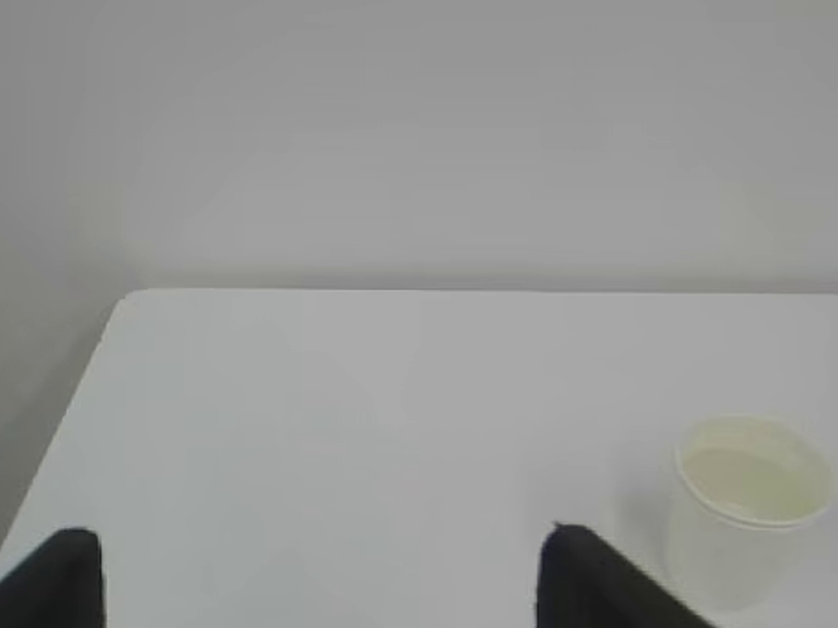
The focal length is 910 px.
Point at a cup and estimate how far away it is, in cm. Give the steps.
Pixel: (752, 488)
Edge pixels: (739, 607), (758, 418)
Size in the image = √((758 − 739)² + (607 − 418)²) = 190 px
Real size ≈ 9.9 cm
Depth = focal length × real size ÷ size in the image = 910 × 9.9 ÷ 190 = 47.4 cm
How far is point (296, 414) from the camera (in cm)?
61.4
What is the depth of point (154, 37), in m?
0.61
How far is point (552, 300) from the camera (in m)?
0.69
